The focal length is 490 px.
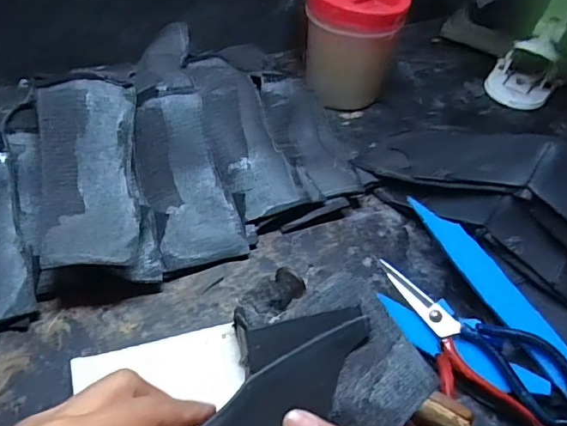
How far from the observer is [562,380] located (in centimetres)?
40.2

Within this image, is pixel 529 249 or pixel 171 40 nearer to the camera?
pixel 529 249

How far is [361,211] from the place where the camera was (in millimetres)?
550

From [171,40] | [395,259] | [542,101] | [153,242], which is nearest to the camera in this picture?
[153,242]

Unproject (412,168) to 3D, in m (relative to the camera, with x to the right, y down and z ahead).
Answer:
(0.134, -0.046, 0.527)

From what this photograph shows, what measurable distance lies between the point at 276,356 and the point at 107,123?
31.1 cm

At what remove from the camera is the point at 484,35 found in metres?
0.778

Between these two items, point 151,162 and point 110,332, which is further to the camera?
point 151,162

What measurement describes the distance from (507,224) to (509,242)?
0.66 inches

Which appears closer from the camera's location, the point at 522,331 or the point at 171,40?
the point at 522,331

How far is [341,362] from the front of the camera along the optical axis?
0.845 feet

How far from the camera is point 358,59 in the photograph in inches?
24.80

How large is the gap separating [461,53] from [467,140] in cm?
33.5

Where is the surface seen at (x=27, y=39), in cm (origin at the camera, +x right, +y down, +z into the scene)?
(-32.1, -21.7, 60.9)

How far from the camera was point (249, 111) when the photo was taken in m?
0.536

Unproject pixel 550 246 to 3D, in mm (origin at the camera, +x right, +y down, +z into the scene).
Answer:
(234, 30, 444)

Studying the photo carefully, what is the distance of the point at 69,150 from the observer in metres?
0.448

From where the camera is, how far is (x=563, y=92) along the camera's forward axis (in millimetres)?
715

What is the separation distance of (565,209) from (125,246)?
37.7cm

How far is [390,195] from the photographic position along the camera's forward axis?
0.553 m

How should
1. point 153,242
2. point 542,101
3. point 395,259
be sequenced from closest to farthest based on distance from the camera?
point 153,242 → point 395,259 → point 542,101

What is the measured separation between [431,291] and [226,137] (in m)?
0.258

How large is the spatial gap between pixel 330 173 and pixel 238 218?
0.124m
